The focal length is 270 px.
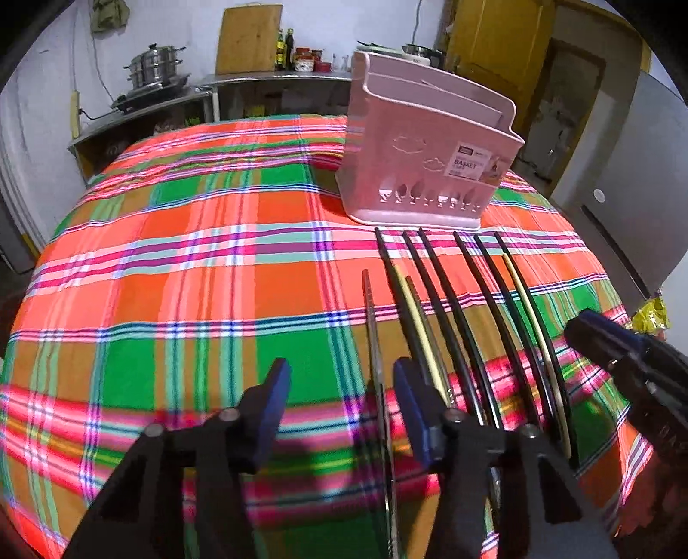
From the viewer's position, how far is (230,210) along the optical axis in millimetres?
200

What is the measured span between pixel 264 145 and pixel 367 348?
0.971 ft

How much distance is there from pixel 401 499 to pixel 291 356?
9.7 centimetres

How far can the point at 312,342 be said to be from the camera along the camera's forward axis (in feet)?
0.481

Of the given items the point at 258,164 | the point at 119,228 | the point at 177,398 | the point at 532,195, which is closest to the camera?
the point at 177,398

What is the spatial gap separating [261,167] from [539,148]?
3.901 meters

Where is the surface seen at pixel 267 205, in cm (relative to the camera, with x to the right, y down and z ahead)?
(-6.0, -7.6, 20.8)

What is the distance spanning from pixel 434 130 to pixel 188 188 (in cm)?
22.6

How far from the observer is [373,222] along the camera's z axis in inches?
8.48

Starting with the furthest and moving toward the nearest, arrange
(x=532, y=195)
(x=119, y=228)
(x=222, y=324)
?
(x=532, y=195)
(x=119, y=228)
(x=222, y=324)

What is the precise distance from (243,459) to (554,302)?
0.268m

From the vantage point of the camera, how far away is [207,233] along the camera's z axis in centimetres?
18.4

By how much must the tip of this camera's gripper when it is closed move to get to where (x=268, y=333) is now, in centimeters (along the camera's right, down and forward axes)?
(-4.0, -1.3, 1.6)

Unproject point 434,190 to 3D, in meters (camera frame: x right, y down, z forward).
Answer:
(0.079, -0.089, 0.200)

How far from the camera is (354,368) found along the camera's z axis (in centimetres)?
14.1

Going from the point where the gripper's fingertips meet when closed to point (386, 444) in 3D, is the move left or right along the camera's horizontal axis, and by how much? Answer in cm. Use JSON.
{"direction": "right", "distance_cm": 2.4}

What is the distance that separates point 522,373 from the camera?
141mm

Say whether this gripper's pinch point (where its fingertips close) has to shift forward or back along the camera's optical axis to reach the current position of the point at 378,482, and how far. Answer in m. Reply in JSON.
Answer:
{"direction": "back", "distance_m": 0.026}

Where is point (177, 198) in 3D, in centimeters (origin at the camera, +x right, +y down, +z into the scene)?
(-15.5, -9.3, 20.6)

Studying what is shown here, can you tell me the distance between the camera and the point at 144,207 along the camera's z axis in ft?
0.647

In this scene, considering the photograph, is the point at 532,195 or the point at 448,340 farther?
the point at 532,195

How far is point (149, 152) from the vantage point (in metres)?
0.299

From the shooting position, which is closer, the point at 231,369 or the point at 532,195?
the point at 231,369

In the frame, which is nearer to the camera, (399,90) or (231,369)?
(231,369)

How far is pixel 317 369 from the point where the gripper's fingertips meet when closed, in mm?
15

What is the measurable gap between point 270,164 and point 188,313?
0.618 feet

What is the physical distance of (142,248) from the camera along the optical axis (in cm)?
16.8
